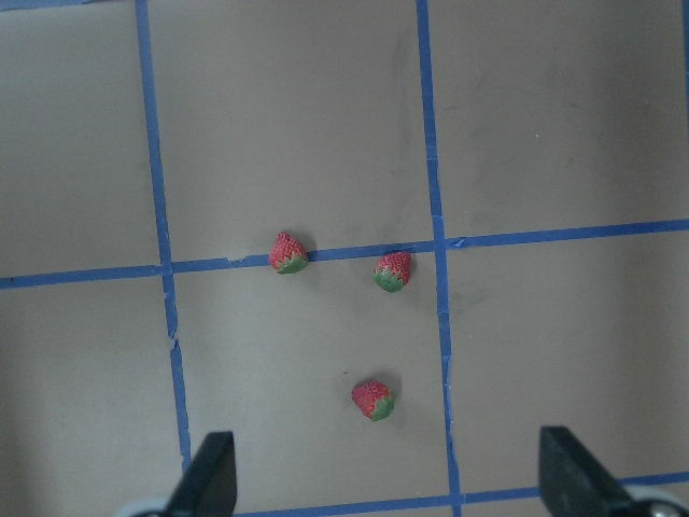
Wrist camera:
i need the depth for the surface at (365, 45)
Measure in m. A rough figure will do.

0.43 m

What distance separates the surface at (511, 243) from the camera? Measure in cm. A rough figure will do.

45 cm

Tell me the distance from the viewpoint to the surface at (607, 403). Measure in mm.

462 mm

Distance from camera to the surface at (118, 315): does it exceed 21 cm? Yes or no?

yes

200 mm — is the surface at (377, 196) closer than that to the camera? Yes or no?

no

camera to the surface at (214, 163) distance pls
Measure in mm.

437 mm

